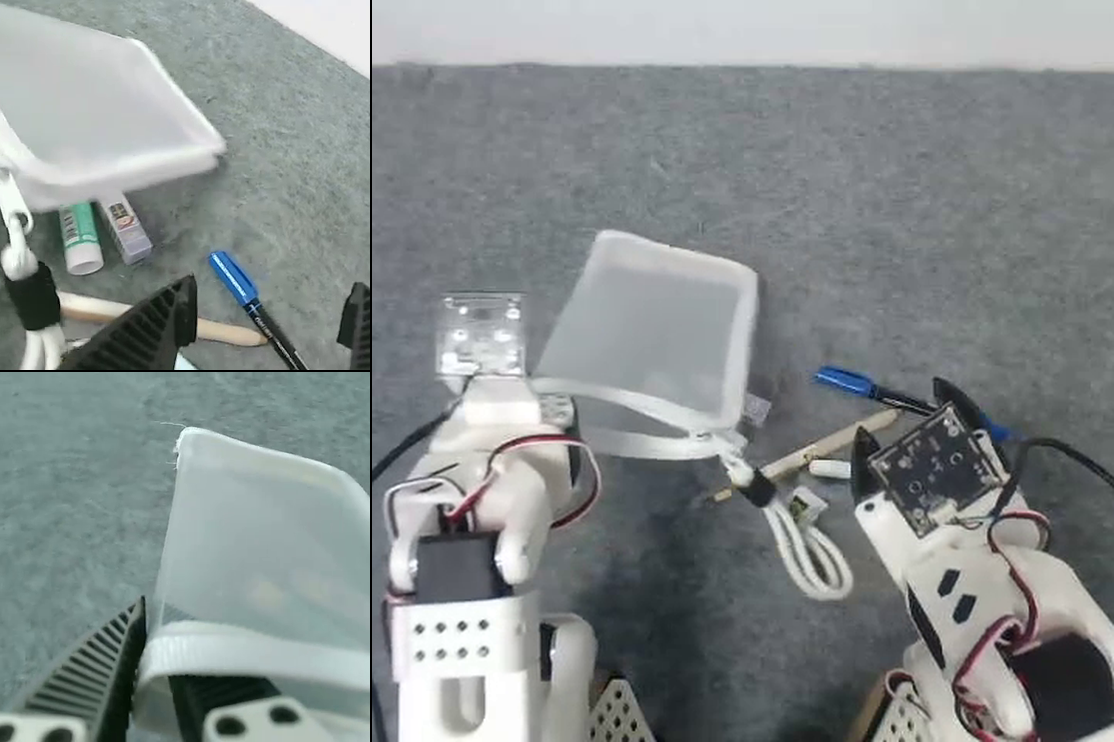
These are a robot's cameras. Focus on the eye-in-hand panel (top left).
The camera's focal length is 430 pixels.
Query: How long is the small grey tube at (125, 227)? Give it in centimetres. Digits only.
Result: 4.4
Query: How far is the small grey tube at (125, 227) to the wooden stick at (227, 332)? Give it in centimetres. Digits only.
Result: 9.0
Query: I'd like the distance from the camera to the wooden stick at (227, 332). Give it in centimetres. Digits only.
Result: 26.1
